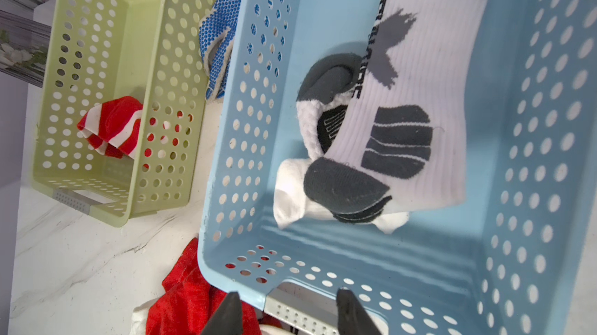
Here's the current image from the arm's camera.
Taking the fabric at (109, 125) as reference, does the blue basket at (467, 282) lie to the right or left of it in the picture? Right.
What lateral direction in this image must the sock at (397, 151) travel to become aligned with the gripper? Left.
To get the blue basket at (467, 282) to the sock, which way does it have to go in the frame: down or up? Up.
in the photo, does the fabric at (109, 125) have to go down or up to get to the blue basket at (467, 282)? Down.
